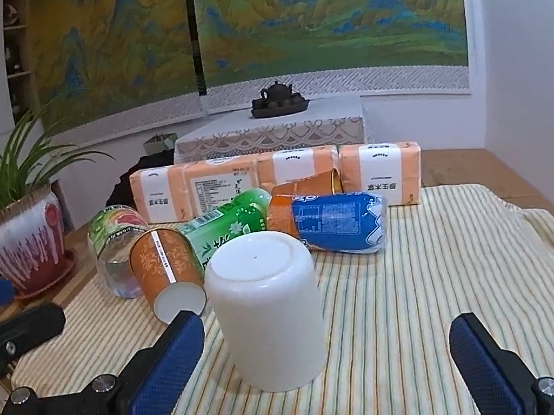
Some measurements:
(1) If a zoomed-in crop is centered on the green bottle at (231, 226) and I want it on the blue-orange pack at (335, 220) instead, which way do I slide the crop, right or left?
A. right
B. left
Solution: A
(2) Using a camera frame where z increases straight out from the lens, is the z value of the white cup at (269, 312) larger than that of the green bottle at (231, 226)?
A. yes
B. no
Solution: B
(3) Does hugging the left side of the frame give more or less clearance from the orange paper cup at (164, 263) than hugging the right side?
A. more
B. less
Solution: B
(4) From the camera's perspective, is 'to the right of the blue-orange pack at (335, 220)' a wrong description of where the green bottle at (231, 226) is?
A. yes
B. no
Solution: A
(5) An arrow in the image starts at the orange paper cup at (164, 263) and ends at the white cup at (269, 312). Ignoring vertical movement, which way does it point, right or left?
A. left
B. right
Solution: B
